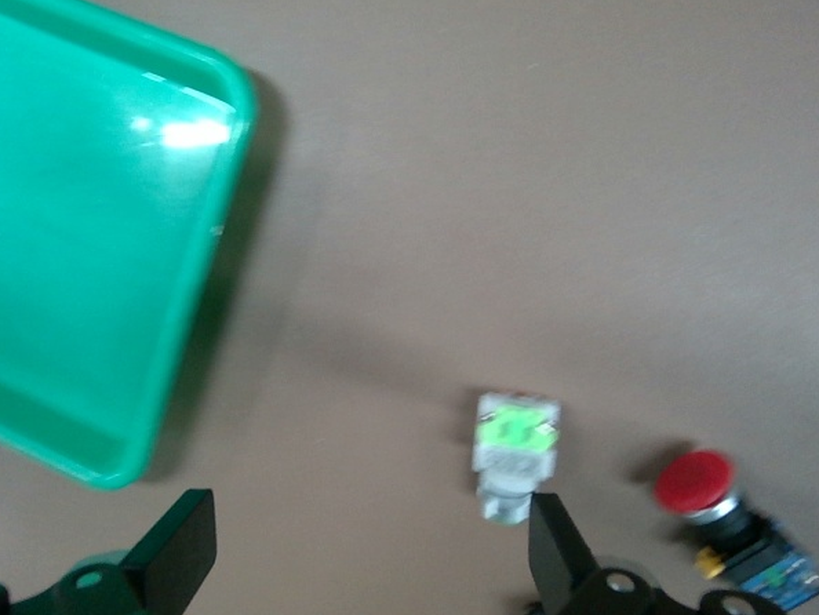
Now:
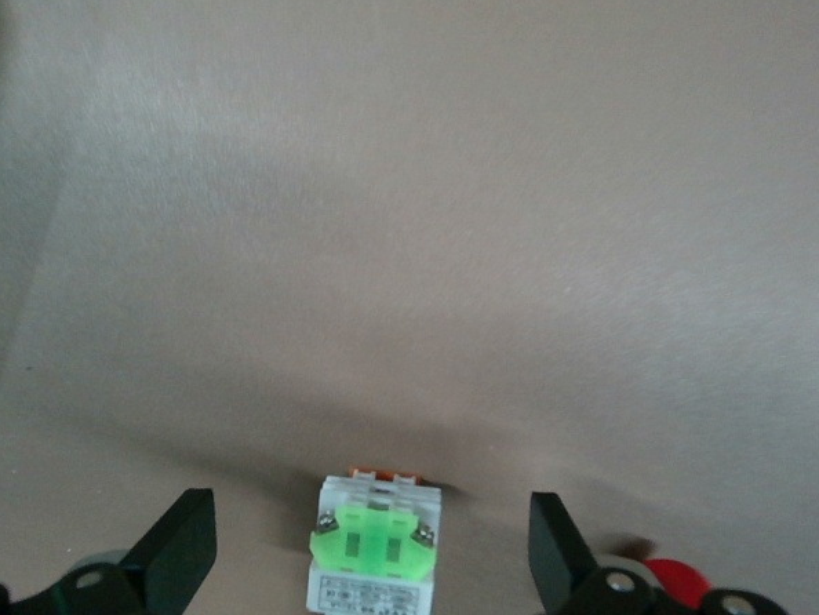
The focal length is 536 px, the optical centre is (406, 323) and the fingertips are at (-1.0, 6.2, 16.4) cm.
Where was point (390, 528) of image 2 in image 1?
[526, 421]
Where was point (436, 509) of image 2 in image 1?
[555, 410]
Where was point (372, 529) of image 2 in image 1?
[515, 421]
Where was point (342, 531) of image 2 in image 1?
[497, 422]
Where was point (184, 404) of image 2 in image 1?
[393, 353]
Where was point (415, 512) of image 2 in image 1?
[541, 412]
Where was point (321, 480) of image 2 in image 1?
[483, 395]
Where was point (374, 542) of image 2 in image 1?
[516, 429]
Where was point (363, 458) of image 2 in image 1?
[505, 383]
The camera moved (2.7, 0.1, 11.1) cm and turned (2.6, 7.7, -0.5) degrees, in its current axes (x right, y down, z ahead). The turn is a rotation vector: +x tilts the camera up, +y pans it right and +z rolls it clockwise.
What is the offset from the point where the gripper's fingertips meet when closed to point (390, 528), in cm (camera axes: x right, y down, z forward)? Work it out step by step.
Match in image 1: (526, 421)
Lens distortion: small
With the camera's turn undone = (526, 421) rotated by (-2.6, -7.7, 0.5) degrees = (452, 445)
Disparity in y = 445 - 528 = -83 px
Pixels from centre = 445 - 323 = 122 px
Depth = (focal length * move down - pixels from centre * move ahead) / disparity = (536 * 0.1 - 122 * 11.1) / (-83) = (53.6 - 1354.2) / (-83) = -1300.6 / (-83) = 15.7 cm
Right of the camera = (x - centre x) * depth / focal length = (390 - 406) * 15.7 / 536 = -0.5 cm
Down from the camera = (y - centre y) * depth / focal length = (528 - 323) * 15.7 / 536 = 6.0 cm
Offset = (right, down, depth) - fingertips = (-0.5, 6.0, 15.7) - (-1.0, 6.2, 16.4) = (0.5, -0.2, -0.7) cm
Would the fingertips close on that exact spot? yes
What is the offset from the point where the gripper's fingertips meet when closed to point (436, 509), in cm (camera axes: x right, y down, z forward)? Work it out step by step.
Match in image 1: (555, 410)
Lens distortion: small
With the camera's turn undone = (555, 410) rotated by (-2.6, -7.7, 0.5) degrees = (480, 433)
Disparity in y = 433 - 509 = -76 px
Pixels from centre = 433 - 323 = 110 px
Depth = (focal length * move down - pixels from centre * move ahead) / disparity = (536 * 0.1 - 110 * 11.1) / (-76) = (53.6 - 1221) / (-76) = -1167.4 / (-76) = 15.4 cm
Right of the camera = (x - centre x) * depth / focal length = (436 - 406) * 15.4 / 536 = 0.9 cm
Down from the camera = (y - centre y) * depth / focal length = (509 - 323) * 15.4 / 536 = 5.3 cm
Offset = (right, down, depth) - fingertips = (0.9, 5.3, 15.4) - (-1.0, 6.2, 16.4) = (1.9, -0.9, -1.0) cm
Would the fingertips close on that exact spot? yes
